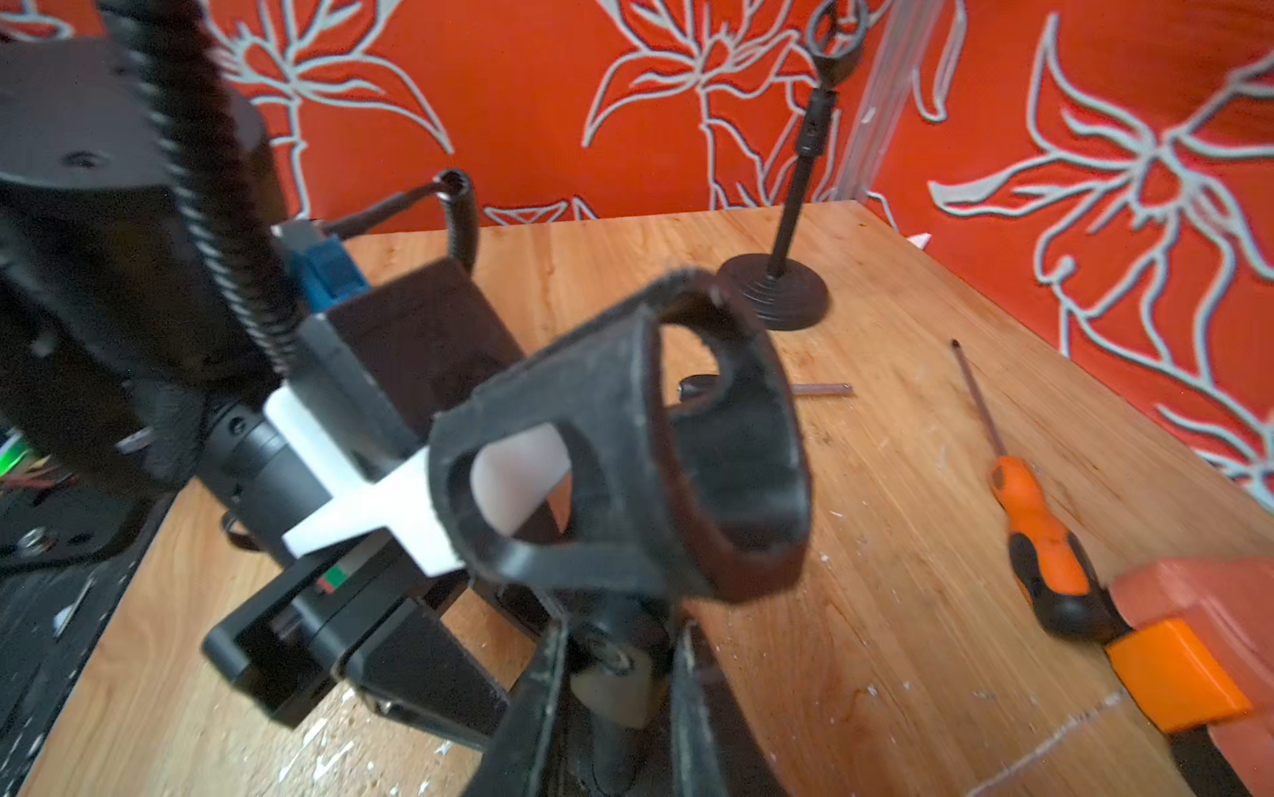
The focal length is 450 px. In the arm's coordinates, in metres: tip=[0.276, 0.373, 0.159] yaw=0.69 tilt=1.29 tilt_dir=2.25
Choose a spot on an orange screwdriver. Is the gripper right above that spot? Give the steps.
Orange screwdriver: pixel (1034, 525)
Going straight down, the gripper lands at: (605, 779)
Gap right in the image ~ 0.244 m
Gap up in the image ~ 0.107 m
Image right, in the arm's axes = (cos(yaw), sin(yaw)) = (cos(0.69), sin(0.69)) = (0.771, 0.637)
Image up, in the arm's axes = (-sin(yaw), cos(yaw)) = (-0.637, 0.771)
Move = gap right * image right + gap up * image up = 0.244 * (0.771, 0.637) + 0.107 * (-0.637, 0.771) = (0.120, 0.238) m
Target = tip + move = (0.276, 0.373) + (0.120, 0.238) = (0.396, 0.611) m
Distance to move = sqrt(0.120**2 + 0.238**2) = 0.267 m
Lined up (within 0.02 m)? 0.267 >= 0.02, so no
